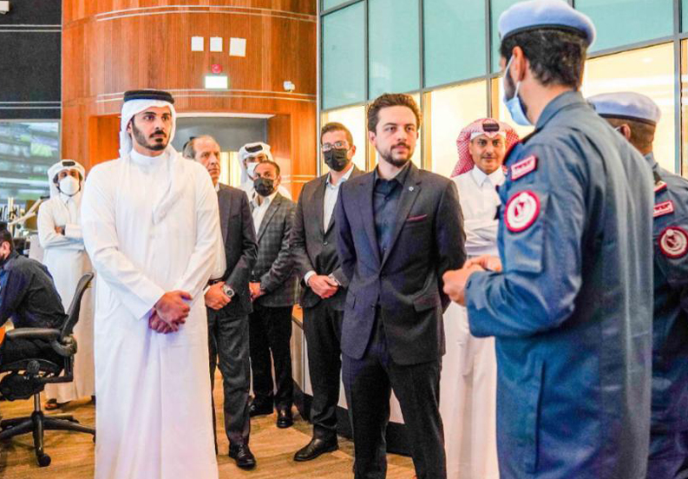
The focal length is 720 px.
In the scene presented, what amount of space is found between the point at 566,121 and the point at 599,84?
30.5ft

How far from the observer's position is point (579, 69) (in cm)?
148

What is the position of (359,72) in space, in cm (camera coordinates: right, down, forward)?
(19, -207, 896)

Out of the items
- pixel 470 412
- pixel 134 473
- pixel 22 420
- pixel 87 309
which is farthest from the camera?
pixel 87 309

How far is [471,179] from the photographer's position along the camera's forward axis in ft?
11.2

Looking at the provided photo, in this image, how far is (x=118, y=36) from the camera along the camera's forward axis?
31.0 feet

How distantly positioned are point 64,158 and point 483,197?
327 inches

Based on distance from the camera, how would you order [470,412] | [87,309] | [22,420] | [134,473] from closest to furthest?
[134,473], [470,412], [22,420], [87,309]

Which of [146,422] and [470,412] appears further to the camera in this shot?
[470,412]

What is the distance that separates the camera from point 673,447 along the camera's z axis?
1.84 m

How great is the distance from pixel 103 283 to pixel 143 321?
0.23 metres

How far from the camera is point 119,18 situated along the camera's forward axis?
372 inches

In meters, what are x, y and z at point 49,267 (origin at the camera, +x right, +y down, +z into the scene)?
(-2.26, 0.22, 5.51)

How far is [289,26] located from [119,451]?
7.87 m

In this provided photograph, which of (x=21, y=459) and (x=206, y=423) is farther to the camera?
(x=21, y=459)

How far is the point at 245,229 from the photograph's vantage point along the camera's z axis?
3.80m

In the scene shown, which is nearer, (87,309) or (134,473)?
(134,473)

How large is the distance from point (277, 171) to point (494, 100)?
297cm

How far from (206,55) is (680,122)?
20.1 feet

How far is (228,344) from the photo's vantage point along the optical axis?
3719mm

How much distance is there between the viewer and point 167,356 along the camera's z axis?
9.08 ft

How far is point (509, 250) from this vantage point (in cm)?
137

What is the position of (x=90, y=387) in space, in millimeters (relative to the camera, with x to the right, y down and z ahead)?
(-1778, 1038, 5049)
